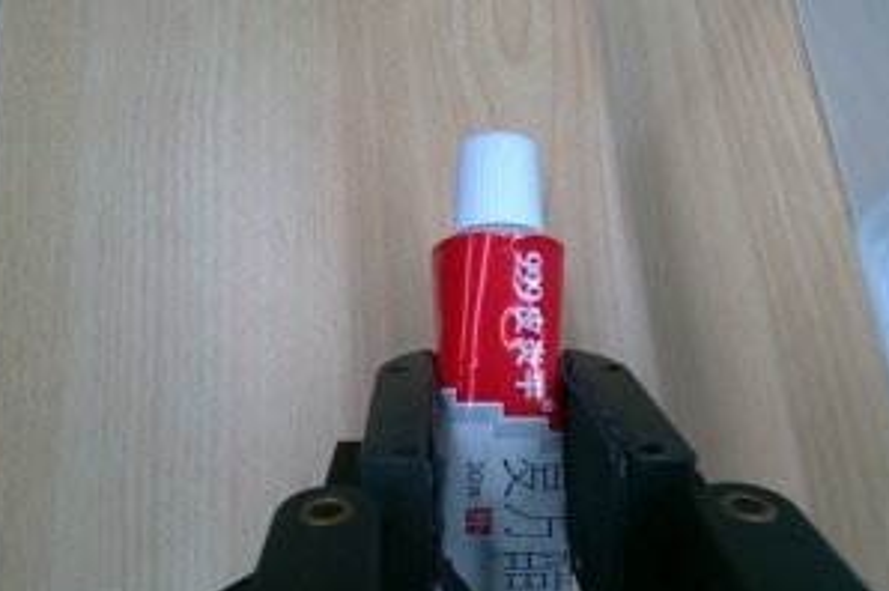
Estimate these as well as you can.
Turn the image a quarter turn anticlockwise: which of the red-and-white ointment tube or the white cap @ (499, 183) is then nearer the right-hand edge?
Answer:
The red-and-white ointment tube.
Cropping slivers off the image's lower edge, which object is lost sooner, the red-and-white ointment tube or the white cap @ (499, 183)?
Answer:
The red-and-white ointment tube.
